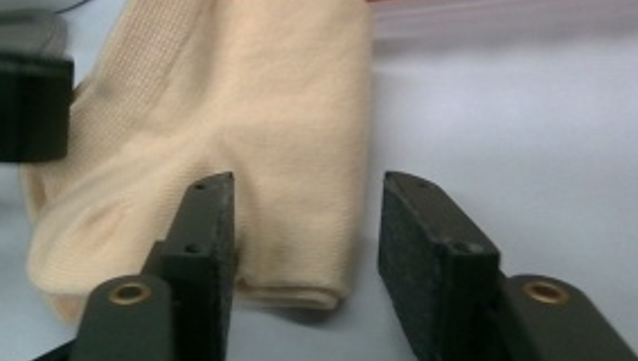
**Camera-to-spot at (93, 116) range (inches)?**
4.7 inches

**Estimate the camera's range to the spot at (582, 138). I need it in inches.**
4.7 inches

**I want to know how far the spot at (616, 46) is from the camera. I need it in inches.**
5.3 inches

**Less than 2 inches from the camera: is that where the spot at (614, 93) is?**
no

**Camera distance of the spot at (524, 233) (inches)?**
4.2 inches

